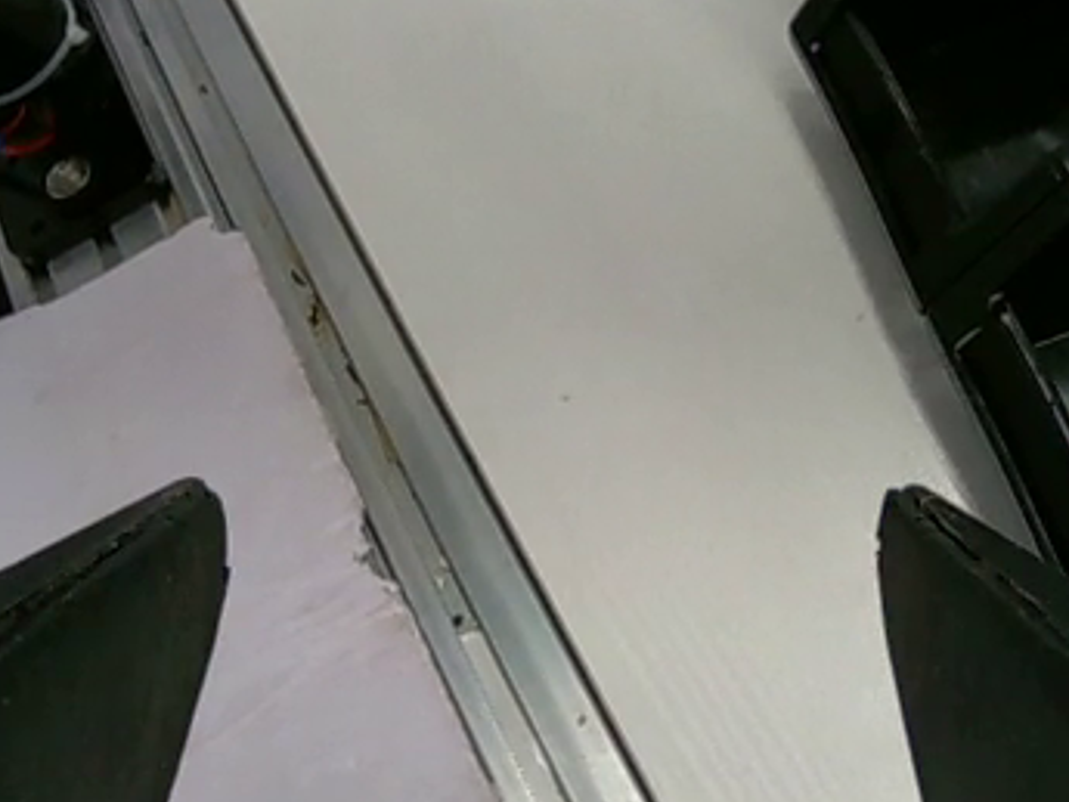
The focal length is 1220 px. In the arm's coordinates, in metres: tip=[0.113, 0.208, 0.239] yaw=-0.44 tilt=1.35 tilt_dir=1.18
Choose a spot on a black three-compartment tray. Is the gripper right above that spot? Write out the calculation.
Black three-compartment tray: at (1030, 178)
Where the gripper would land: (760, 772)
Offset right in the picture ≈ 0.089 m
Offset up in the picture ≈ 0.144 m
Picture right, in the arm's axes = (cos(yaw), sin(yaw)) = (cos(-0.44), sin(-0.44)) = (0.905, -0.426)
Picture up, in the arm's axes = (-sin(yaw), cos(yaw)) = (0.426, 0.905)
Move = offset right × picture right + offset up × picture up = 0.089 × (0.905, -0.426) + 0.144 × (0.426, 0.905) = (0.142, 0.092) m
Target = tip + move = (0.113, 0.208) + (0.142, 0.092) = (0.255, 0.300) m
Length of the move = √(0.142² + 0.092²) = 0.169 m
Lined up (within 0.02 m)? 0.169 ≥ 0.02, so no
